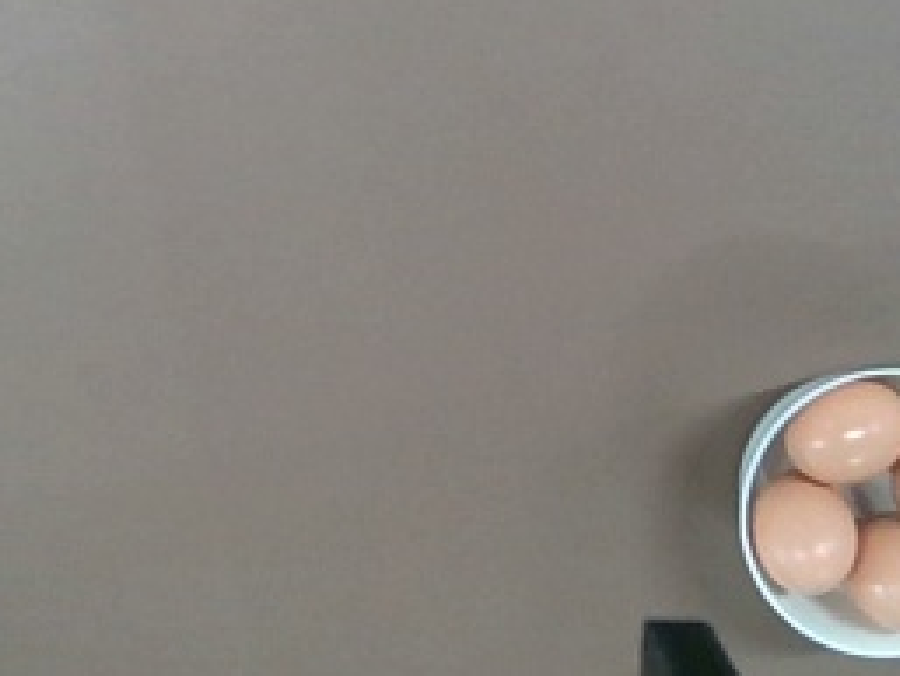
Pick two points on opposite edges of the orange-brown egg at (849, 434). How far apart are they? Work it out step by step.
Actual size ≈ 3.7 cm
Edges: (828, 393), (871, 478)
Size in pixels = √((871 − 828)² + (478 − 393)²) = 95 px
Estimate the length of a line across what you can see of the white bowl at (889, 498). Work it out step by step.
Actual size ≈ 11.5 cm
Edges: (889, 369), (889, 656)
Size in pixels = 656 − 369 = 287 px
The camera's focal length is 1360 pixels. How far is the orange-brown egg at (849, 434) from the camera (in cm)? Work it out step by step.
Distance from the camera = focal length × actual size ÷ size in pixels = 1360 × 3.7 ÷ 95 = 53.0 cm
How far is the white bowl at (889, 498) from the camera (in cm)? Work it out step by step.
Distance from the camera = focal length × actual size ÷ size in pixels = 1360 × 11.5 ÷ 287 = 54.5 cm
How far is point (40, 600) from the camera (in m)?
0.598
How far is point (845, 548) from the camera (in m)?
0.534
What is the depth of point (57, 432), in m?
0.593
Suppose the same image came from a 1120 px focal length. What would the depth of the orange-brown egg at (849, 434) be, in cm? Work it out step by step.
Distance from the camera = focal length × actual size ÷ size in pixels = 1120 × 3.7 ÷ 95 = 43.6 cm
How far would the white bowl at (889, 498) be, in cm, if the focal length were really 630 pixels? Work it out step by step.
Distance from the camera = focal length × actual size ÷ size in pixels = 630 × 11.5 ÷ 287 = 25.2 cm
